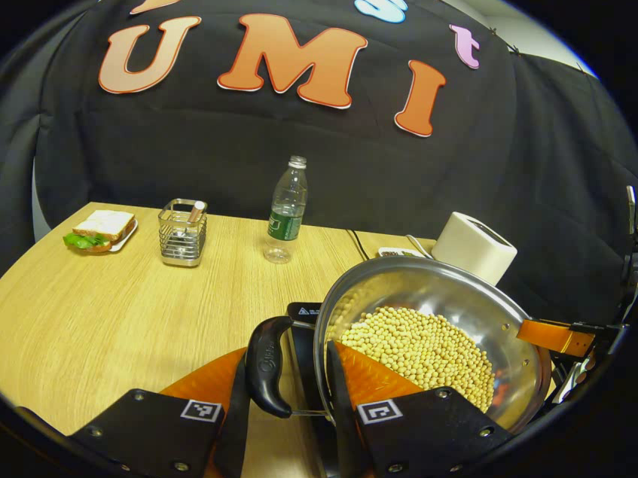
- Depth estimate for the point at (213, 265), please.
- Approx. 41.4cm.
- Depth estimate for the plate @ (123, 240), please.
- Approx. 36.4cm.
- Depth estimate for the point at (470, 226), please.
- Approx. 53.0cm.
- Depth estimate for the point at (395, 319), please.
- Approx. 24.6cm.
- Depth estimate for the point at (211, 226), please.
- Approx. 53.5cm.
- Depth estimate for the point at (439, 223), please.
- Approx. 91.5cm.
